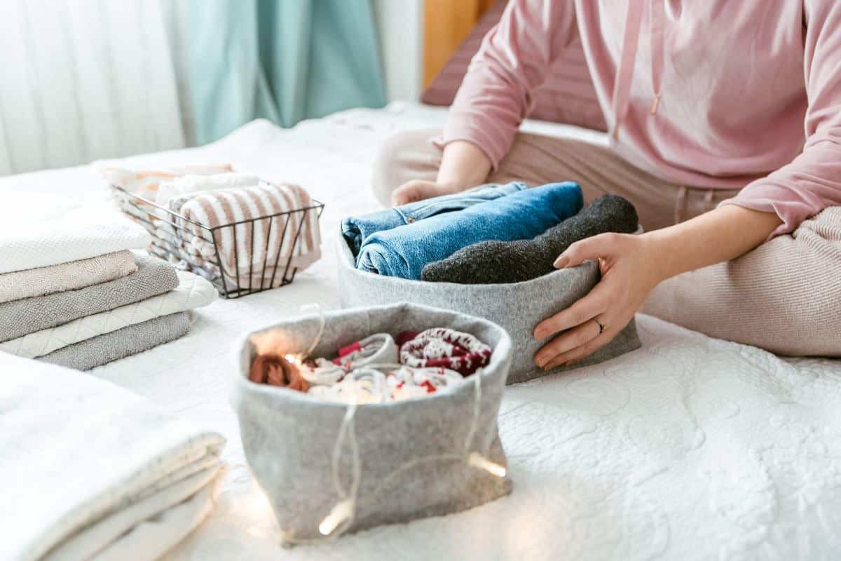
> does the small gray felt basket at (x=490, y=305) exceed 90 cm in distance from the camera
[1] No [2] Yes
[2] Yes
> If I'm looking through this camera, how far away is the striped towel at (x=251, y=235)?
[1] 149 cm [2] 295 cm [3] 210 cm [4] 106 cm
[1] 149 cm
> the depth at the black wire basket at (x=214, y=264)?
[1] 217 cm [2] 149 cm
[2] 149 cm
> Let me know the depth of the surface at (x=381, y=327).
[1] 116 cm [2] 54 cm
[1] 116 cm
